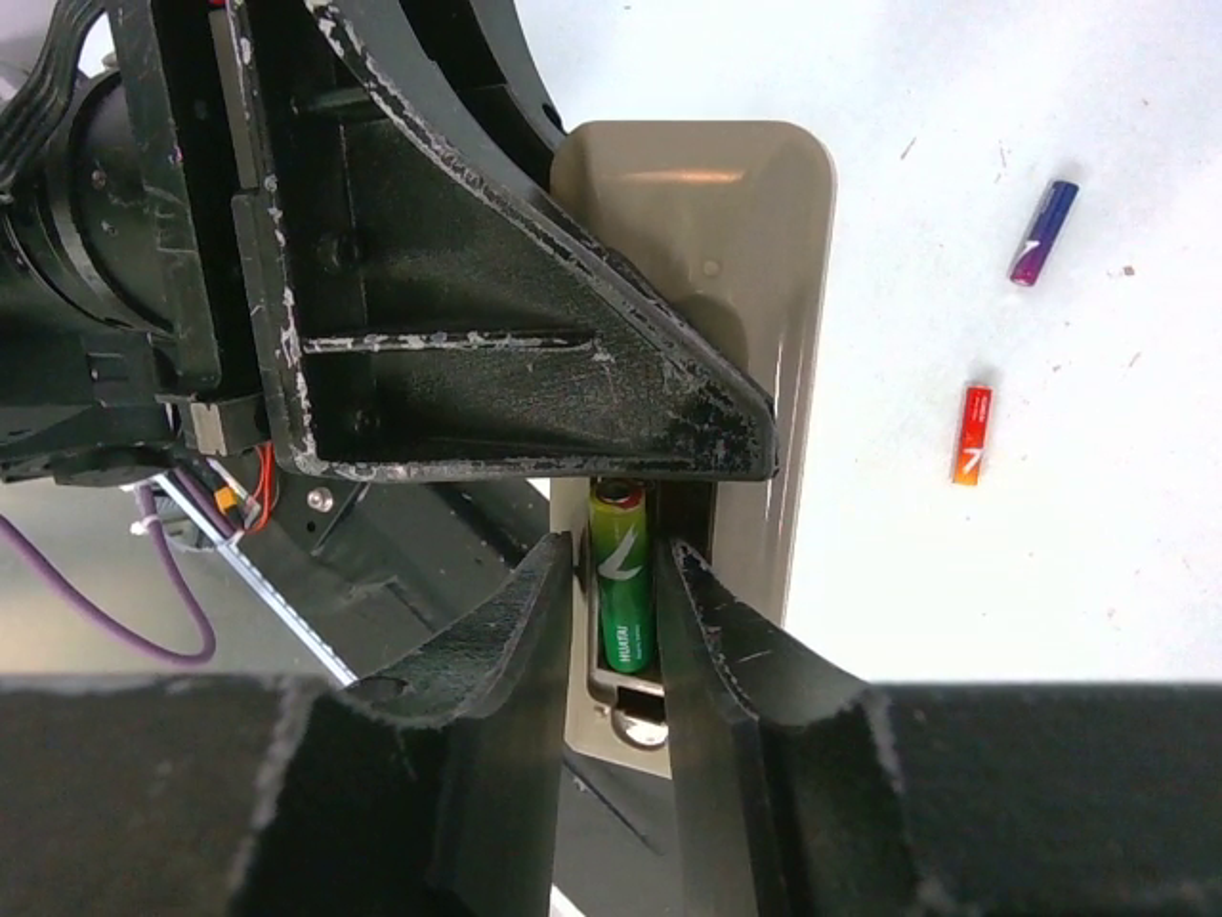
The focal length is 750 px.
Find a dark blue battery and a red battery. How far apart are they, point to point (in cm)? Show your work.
Dark blue battery: at (1058, 199), depth ≈ 30.6 cm
Red battery: at (969, 457), depth ≈ 32.4 cm
Difference across the image ≈ 11.1 cm
Depth difference = 32.4 - 30.6 = 1.8 cm
Total distance = √(difference across the image² + depth difference²) = √(11.1² + 1.8²) = 11.2 cm
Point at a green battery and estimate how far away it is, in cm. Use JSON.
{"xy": [617, 501], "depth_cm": 13.6}
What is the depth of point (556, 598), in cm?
11.6
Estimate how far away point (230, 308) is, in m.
0.131
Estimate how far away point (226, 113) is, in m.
0.128
